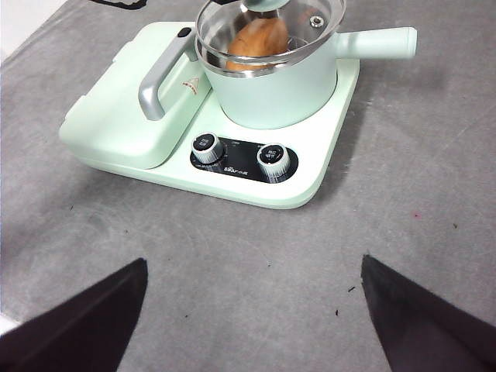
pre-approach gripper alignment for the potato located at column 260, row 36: 0.006 m right, 0.084 m up.
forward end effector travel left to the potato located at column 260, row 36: 0.304 m.
